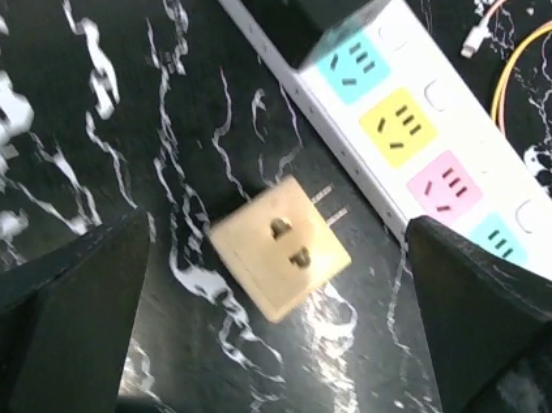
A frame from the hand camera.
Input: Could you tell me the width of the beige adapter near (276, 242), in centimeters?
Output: Maybe 4.4 centimeters.
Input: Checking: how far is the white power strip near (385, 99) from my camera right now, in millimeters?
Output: Maybe 272 millimeters.
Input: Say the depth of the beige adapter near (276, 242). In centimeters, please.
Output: Around 21.6 centimeters.
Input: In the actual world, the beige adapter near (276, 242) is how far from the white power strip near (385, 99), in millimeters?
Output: About 104 millimeters, straight-line.
